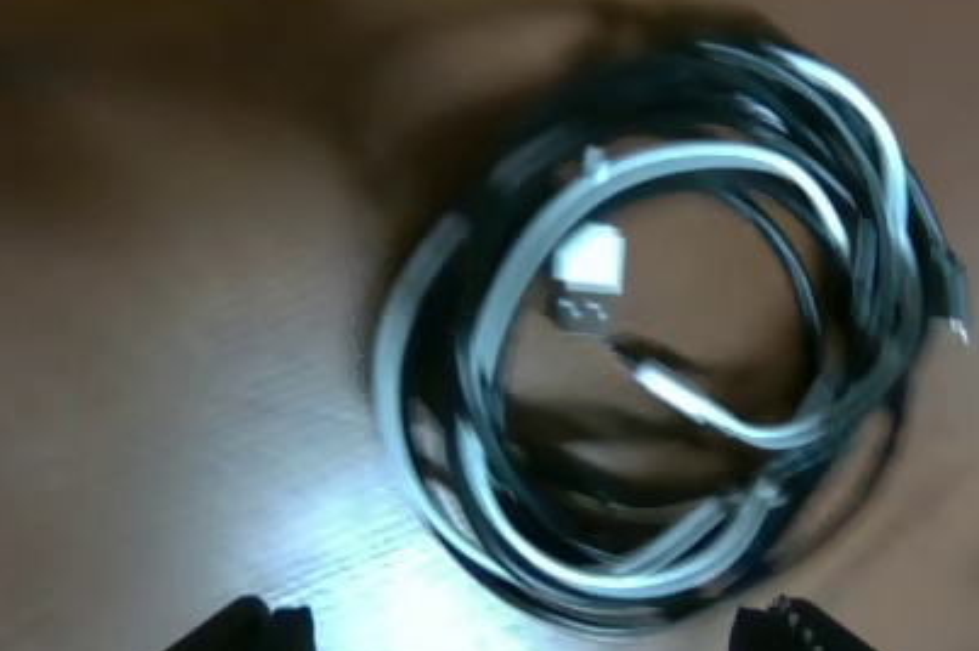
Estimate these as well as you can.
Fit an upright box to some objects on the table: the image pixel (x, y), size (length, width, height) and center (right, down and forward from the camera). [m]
1. coiled black white cable: [759, 125]; [0.146, 0.136, 0.018]; [0.050, 0.010, 0.194] m

